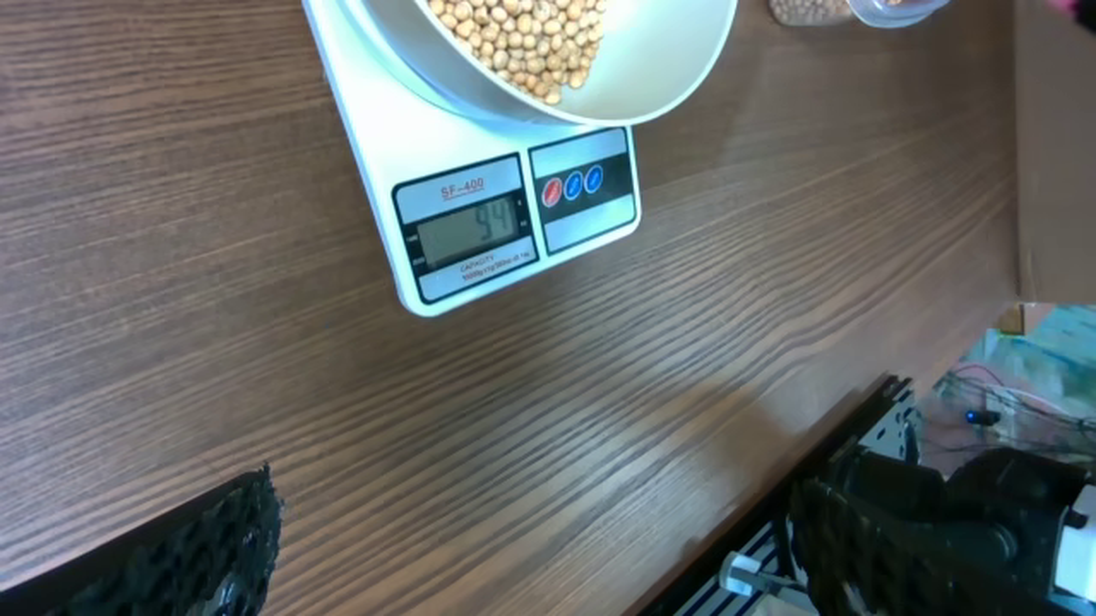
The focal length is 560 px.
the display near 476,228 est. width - 0.8 in.
